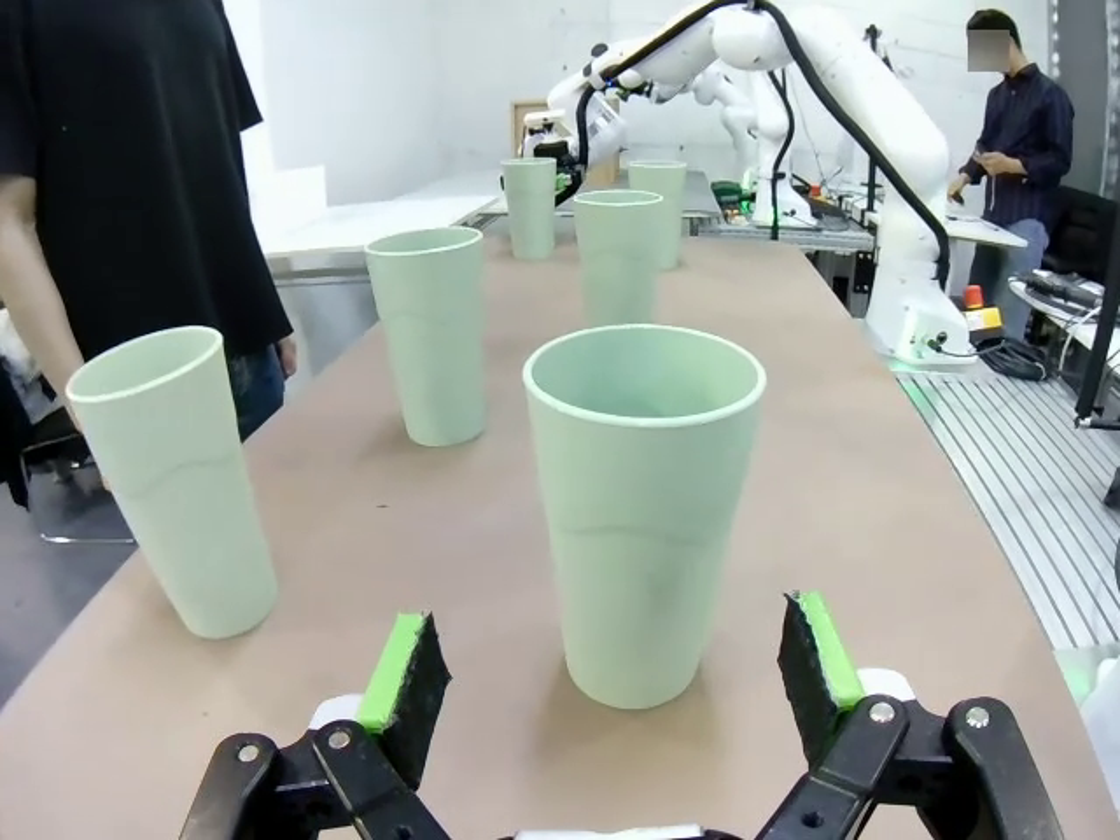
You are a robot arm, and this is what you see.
Can you estimate how wide the cup near (x=632, y=398) actually is?
=> 7.2 cm.
